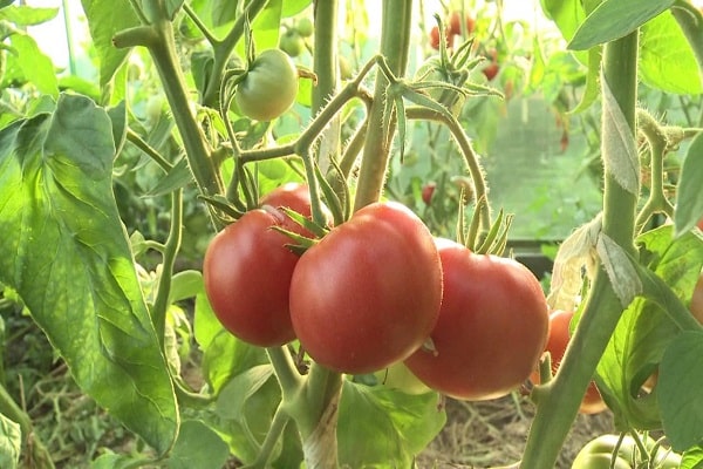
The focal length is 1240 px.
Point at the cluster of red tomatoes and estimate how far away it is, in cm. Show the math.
Pixel: (379, 297)
Opposite edges: (205, 255), (545, 339)
Span in pixels = √((545 - 205)² + (339 - 255)²) = 350 px
Physical span ≈ 16.2 cm
Distance = focal length · physical span / span in pixels = 1240 · 16.2 / 350 = 57.4 cm
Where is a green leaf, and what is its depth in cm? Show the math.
Pixel: (384, 426)
Opposite edges: (338, 432), (445, 419)
Span in pixels = √((445 - 338)² + (432 - 419)²) = 108 px
Physical span ≈ 6.7 cm
Distance = focal length · physical span / span in pixels = 1240 · 6.7 / 108 = 76.9 cm
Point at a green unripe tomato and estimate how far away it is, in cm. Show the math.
Pixel: (267, 86)
Opposite edges: (251, 117), (285, 53)
Span in pixels = √((285 - 251)² + (117 - 53)²) = 72 px
Physical span ≈ 3.6 cm
Distance = focal length · physical span / span in pixels = 1240 · 3.6 / 72 = 62.0 cm
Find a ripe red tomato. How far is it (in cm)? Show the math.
Pixel: (367, 291)
Opposite edges: (323, 365), (414, 213)
Span in pixels = √((414 - 323)² + (365 - 213)²) = 177 px
Physical span ≈ 7.7 cm
Distance = focal length · physical span / span in pixels = 1240 · 7.7 / 177 = 53.9 cm
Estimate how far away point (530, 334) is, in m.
0.583
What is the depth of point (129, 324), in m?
0.528
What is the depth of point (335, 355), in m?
0.552
